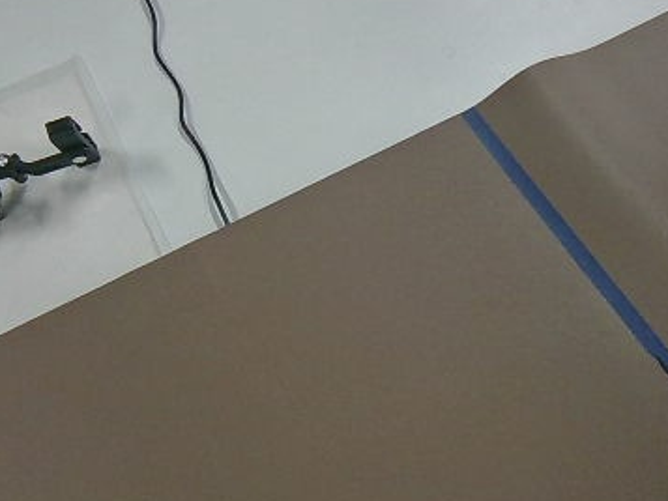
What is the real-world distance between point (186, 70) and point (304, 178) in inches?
6.33

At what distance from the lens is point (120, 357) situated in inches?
19.57

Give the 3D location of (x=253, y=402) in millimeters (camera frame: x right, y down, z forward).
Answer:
(-44, 83, 471)

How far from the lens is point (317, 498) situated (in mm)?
438

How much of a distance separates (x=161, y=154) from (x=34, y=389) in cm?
26.6

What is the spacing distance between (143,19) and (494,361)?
0.493 metres

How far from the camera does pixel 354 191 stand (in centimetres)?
53.4

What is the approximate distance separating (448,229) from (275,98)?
10.50 inches

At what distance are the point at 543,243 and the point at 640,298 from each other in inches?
2.46

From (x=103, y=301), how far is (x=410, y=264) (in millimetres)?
181

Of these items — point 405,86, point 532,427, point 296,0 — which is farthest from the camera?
point 296,0

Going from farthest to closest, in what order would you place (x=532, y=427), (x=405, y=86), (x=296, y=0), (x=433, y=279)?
(x=296, y=0)
(x=405, y=86)
(x=433, y=279)
(x=532, y=427)

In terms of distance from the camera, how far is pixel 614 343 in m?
0.458

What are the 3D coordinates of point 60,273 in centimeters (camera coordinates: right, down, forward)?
(-20.3, 1.8, 66.0)

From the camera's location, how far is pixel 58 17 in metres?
0.809

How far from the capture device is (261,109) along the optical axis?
0.720m

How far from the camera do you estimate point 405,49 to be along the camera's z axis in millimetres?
734

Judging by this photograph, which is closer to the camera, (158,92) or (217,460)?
(217,460)

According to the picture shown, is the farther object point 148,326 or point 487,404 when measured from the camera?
point 148,326

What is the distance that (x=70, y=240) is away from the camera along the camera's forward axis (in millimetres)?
675

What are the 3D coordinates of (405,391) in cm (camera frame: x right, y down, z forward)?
(3.8, 7.6, 46.2)

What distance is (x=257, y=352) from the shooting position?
19.16 inches

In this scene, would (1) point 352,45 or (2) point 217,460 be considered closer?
(2) point 217,460
